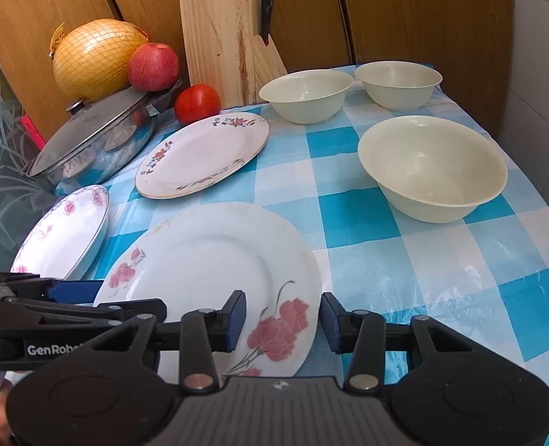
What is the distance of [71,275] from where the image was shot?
203 millimetres

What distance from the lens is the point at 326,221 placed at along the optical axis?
21.8 centimetres

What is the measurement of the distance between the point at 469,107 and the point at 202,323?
2.180ft

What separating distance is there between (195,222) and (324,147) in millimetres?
154

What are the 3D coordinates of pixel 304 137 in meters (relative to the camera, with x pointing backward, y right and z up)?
(-0.311, 0.034, 0.097)

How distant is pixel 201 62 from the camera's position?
1.228ft

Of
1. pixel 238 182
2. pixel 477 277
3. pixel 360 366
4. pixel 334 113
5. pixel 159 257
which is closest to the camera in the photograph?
pixel 360 366

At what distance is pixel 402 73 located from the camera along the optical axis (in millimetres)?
328

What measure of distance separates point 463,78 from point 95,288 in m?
0.681

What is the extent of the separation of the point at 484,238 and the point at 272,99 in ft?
0.941

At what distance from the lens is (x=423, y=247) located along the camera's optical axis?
17.9 centimetres

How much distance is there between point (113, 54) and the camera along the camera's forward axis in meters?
0.321

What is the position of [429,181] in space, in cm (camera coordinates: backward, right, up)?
(-21.8, 13.5, 3.7)

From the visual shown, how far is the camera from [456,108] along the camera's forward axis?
298 millimetres

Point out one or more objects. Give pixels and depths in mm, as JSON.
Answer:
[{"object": "pomelo", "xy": [96, 57], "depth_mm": 305}, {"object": "flat floral plate", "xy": [202, 155], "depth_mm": 334}, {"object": "apple", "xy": [153, 67], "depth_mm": 328}, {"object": "tomato", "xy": [197, 103], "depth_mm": 372}, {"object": "wooden knife block", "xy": [225, 38], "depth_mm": 341}, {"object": "lidded steel pan", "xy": [96, 137], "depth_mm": 306}]

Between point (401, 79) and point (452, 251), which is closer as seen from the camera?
point (452, 251)

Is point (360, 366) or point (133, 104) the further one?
point (133, 104)

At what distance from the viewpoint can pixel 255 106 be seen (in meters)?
0.414
